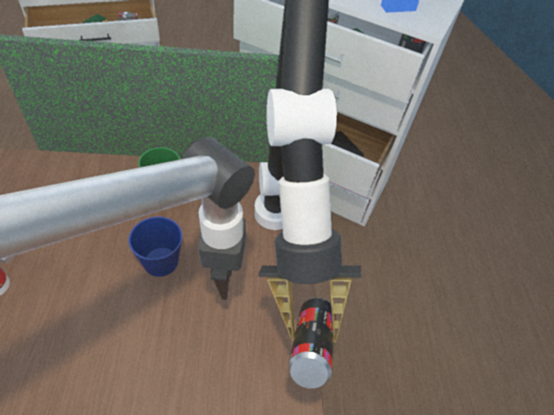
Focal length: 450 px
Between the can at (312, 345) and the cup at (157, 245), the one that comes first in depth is the can.
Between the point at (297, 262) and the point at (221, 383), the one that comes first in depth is the point at (297, 262).
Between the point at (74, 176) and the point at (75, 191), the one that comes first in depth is the point at (75, 191).
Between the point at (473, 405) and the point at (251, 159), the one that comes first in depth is the point at (251, 159).
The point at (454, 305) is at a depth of 63.1in.
